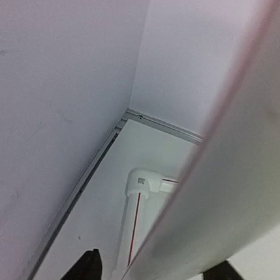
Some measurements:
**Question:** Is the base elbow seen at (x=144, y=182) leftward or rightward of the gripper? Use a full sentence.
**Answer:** For alignment with the base elbow seen at (x=144, y=182), the direction of travel is left.

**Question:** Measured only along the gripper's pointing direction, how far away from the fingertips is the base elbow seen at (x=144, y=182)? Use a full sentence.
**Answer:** Along the tool axis, the base elbow seen at (x=144, y=182) sits beyond the tool tip by 0.254 m.

